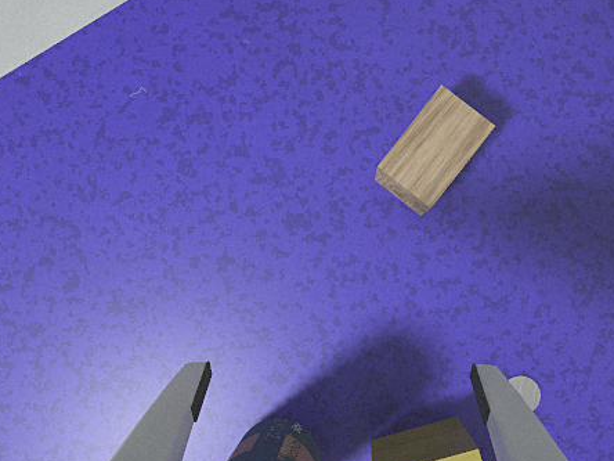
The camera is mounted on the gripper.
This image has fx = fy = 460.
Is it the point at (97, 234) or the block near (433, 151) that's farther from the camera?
point at (97, 234)
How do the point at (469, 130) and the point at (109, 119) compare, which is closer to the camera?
point at (469, 130)
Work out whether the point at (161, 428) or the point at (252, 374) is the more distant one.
point at (252, 374)
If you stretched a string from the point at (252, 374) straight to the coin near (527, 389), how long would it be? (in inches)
6.8
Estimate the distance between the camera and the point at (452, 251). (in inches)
11.0
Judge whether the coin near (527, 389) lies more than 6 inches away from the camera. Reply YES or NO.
YES
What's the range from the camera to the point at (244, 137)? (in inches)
11.9
